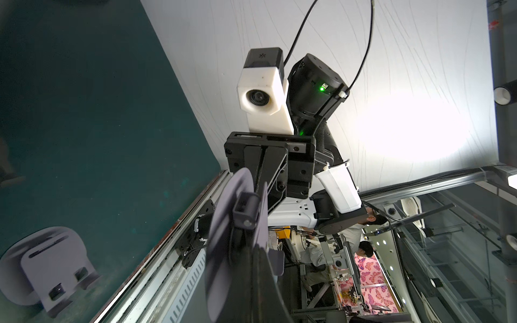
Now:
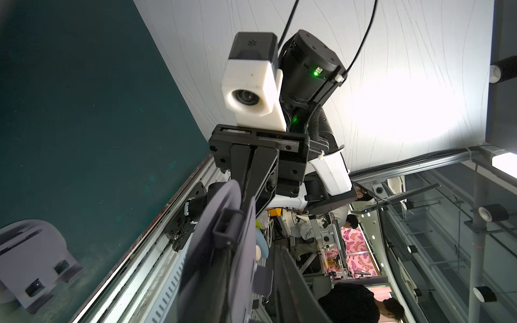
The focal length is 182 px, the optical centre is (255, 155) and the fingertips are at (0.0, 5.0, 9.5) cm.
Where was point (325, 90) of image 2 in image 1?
[330, 105]
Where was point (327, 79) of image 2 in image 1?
[332, 94]
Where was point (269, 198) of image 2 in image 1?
[280, 198]
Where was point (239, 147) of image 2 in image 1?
[251, 148]
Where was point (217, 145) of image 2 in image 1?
[232, 148]
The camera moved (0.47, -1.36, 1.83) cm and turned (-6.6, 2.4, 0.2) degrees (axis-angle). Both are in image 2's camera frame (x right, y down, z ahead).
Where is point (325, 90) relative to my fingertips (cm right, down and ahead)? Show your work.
Match in image 1: (330, 105)
Lens distortion: small
Corrected for the turn = (330, 105) rotated by (6.6, -2.4, -0.2) degrees = (324, 82)
Shift in y = 82 - 90 = -8 px, too small to triangulate
Estimated depth: about 20.9 cm
Right of the camera: about 8.1 cm
Down from the camera: about -7.0 cm
Offset = (right, down, depth) - fingertips = (8.1, -7.0, 20.9) - (0.0, 5.0, 9.5) = (8.1, -12.0, 11.4) cm
Is that point where the fingertips would close? no
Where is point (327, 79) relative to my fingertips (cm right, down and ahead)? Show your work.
Match in image 1: (332, 94)
Lens distortion: small
Corrected for the turn = (332, 94) rotated by (6.6, -2.4, -0.2) degrees = (326, 71)
Shift in y = 71 - 79 = -8 px, too small to triangulate
Estimated depth: about 20.3 cm
Right of the camera: about 8.1 cm
Down from the camera: about -8.1 cm
Offset = (right, down, depth) - fingertips = (8.1, -8.1, 20.3) - (0.0, 5.0, 9.5) = (8.1, -13.1, 10.8) cm
Is that point where the fingertips would close? no
